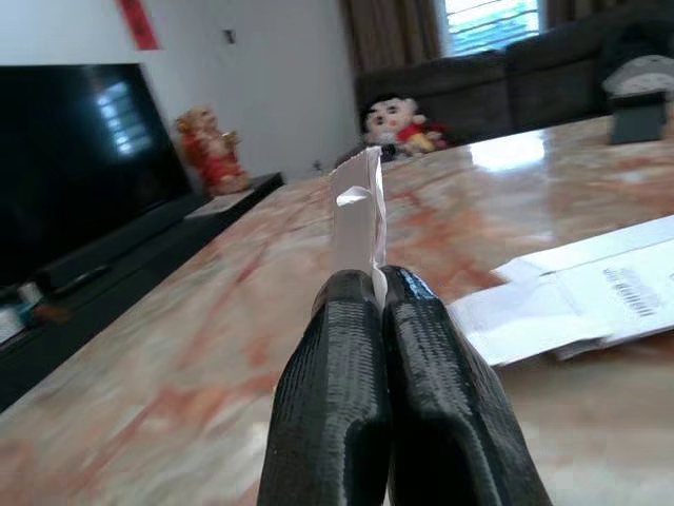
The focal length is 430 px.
The z-distance from the camera to the surface at 560,412 is 229 millimetres.
The nearer to the camera, of the surface at 404,211 and the surface at 301,224, is the surface at 404,211.
The surface at 404,211 and the surface at 205,289 sit about 297 millimetres from each other.
The estimated distance from the surface at 301,224 to the surface at 381,306 is 668 millimetres.
Along the camera's viewing axis, the surface at 534,244 is 423 millimetres out.
The surface at 205,289 has a depth from the camera of 575 millimetres.
